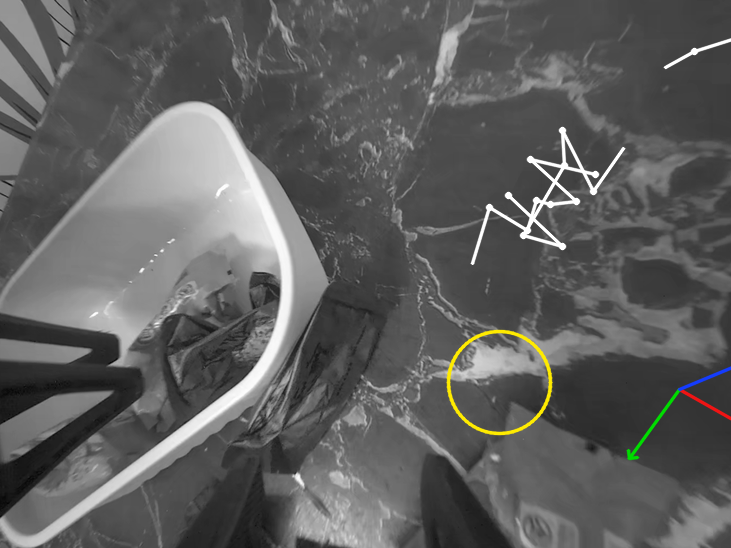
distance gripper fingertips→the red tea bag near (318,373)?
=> 3.3 inches
